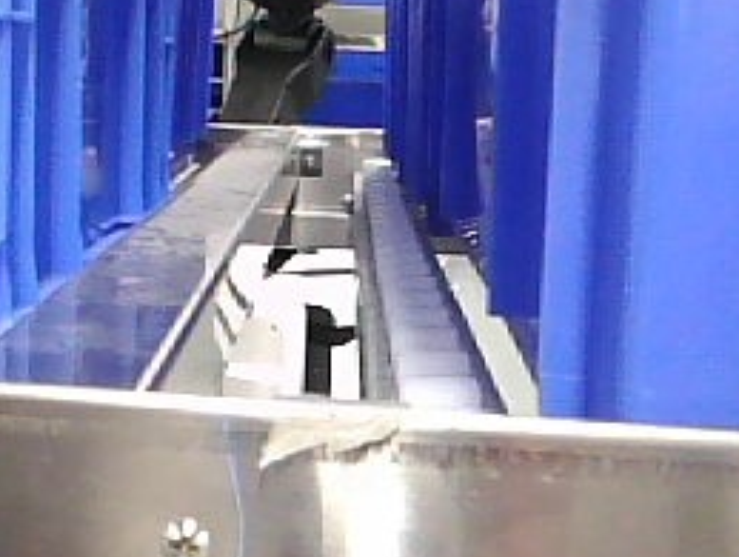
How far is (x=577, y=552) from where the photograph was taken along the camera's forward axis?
255 mm

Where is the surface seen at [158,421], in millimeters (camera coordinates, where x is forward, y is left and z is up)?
(254, 39, -26)

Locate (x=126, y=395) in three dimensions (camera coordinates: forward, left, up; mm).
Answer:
(257, 45, -22)

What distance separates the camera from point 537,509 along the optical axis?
0.254 m

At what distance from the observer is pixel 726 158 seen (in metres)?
0.268

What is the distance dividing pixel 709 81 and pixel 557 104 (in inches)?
1.58

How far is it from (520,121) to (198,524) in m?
0.174

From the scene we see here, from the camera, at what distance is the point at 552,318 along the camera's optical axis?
299 millimetres

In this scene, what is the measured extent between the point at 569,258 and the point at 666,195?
0.031m

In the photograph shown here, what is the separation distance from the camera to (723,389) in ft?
0.889

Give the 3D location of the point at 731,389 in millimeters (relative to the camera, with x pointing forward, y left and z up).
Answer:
(271, -67, -21)

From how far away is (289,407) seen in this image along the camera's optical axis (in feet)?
0.833

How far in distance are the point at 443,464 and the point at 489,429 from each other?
1.0cm

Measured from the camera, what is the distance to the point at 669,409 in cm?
26.9

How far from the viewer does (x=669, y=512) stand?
256mm

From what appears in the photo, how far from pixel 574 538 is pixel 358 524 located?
0.126ft

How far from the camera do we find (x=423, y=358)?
374 millimetres
